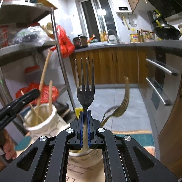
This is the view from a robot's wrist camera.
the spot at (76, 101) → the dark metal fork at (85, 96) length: 1.302 metres.
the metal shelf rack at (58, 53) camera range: 0.671 metres.
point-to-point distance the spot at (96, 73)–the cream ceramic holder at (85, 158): 1.462 metres.
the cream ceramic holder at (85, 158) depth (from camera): 0.111 metres.
